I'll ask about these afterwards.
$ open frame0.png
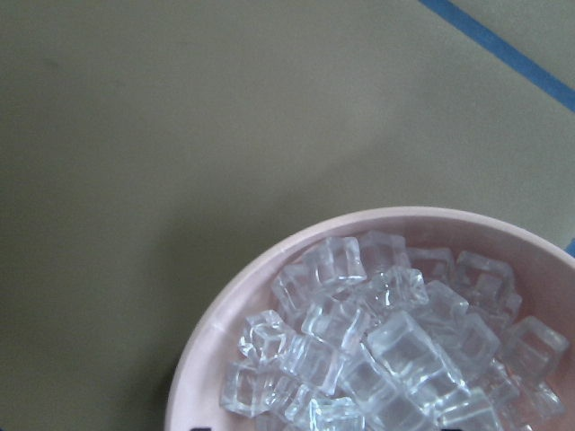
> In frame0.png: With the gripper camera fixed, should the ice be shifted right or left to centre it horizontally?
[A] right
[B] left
B
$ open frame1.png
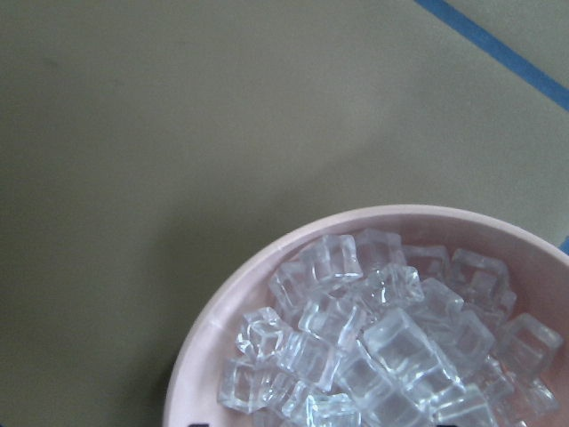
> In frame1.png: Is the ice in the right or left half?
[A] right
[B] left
A
